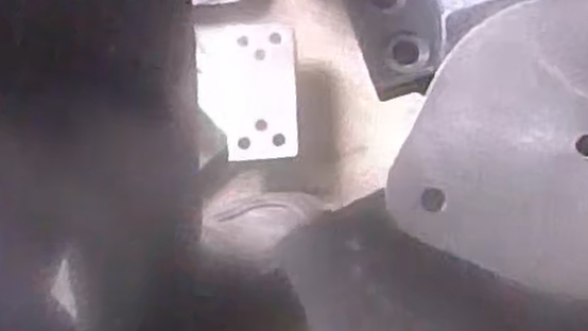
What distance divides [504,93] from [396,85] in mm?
59

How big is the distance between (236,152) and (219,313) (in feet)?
0.498

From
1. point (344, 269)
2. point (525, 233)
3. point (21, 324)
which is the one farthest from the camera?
point (21, 324)

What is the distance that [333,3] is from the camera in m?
0.855

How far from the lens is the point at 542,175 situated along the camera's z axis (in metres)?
0.349

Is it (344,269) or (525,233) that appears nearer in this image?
(525,233)

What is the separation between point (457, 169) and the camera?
35.3 cm

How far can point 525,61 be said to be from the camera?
36.4 cm

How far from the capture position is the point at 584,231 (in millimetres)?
338

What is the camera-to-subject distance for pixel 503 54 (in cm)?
36.6

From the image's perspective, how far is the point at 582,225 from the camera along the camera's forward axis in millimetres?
338

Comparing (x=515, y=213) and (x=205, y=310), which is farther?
(x=205, y=310)

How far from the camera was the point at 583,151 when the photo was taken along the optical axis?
35.0 cm

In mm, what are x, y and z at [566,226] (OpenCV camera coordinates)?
(113, 25, 339)

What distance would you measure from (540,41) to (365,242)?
138 millimetres

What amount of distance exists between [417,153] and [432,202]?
0.023m

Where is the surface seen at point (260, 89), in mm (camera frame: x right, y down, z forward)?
(-30, -71, 787)

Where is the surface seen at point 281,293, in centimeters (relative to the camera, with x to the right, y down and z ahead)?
(-0.9, 10.4, 67.8)

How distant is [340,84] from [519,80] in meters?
0.461

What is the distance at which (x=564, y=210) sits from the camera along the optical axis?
0.342m

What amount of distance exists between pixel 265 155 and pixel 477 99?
40.9cm

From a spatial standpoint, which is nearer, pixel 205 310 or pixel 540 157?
pixel 540 157

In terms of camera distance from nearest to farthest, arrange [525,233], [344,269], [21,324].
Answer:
1. [525,233]
2. [344,269]
3. [21,324]
